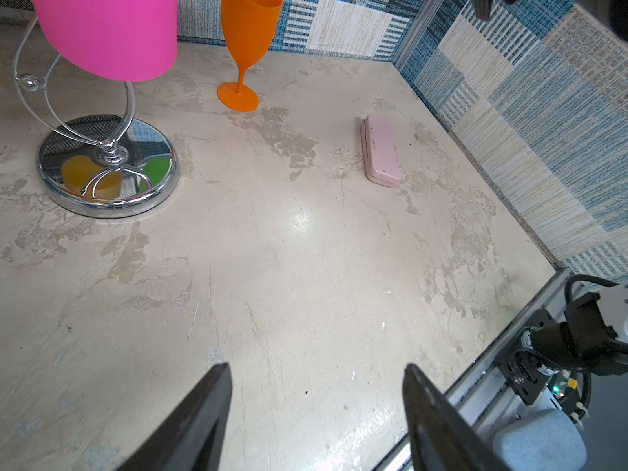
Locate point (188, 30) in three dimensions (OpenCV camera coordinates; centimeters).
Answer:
(-24.9, -38.6, 52.2)

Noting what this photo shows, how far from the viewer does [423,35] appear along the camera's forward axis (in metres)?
0.77

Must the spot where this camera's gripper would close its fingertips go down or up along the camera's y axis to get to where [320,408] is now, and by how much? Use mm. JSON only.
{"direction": "down", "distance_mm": 135}

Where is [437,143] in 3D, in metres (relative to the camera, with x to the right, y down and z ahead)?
(0.327, -0.229, 0.684)

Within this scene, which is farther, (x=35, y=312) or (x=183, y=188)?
(x=183, y=188)

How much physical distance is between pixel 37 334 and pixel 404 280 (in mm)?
443

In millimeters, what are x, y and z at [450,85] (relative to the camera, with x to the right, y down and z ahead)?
(396, -407, 748)

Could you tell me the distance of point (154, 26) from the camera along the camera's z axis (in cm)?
17.0

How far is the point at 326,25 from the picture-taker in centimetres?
65.2

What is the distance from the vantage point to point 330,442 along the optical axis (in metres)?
0.29

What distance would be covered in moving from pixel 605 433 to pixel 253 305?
2.013 ft

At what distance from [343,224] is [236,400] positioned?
272mm

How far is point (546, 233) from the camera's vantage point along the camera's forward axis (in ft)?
2.15

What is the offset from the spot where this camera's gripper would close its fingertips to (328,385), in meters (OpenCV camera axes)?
(0.016, 0.118, 0.220)

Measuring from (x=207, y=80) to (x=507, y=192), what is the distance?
0.77 metres

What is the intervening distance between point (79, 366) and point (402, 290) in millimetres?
397

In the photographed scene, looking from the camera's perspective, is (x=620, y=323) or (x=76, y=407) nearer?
(x=76, y=407)

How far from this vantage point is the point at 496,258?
1.804ft

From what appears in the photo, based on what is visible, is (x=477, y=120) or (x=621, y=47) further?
(x=477, y=120)

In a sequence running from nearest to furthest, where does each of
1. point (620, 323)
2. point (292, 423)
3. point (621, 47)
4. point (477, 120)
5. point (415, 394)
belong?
point (415, 394)
point (292, 423)
point (620, 323)
point (621, 47)
point (477, 120)

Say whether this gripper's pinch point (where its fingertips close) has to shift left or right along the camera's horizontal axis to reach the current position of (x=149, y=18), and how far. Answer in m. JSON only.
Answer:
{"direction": "left", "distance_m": 0.105}

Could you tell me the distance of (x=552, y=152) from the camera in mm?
604

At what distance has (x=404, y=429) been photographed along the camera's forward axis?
32.6 cm

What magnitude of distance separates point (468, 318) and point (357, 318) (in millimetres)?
215

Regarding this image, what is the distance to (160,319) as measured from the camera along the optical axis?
28.6 centimetres

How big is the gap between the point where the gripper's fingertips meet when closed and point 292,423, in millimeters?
237

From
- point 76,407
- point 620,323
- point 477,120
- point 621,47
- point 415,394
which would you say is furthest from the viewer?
point 477,120
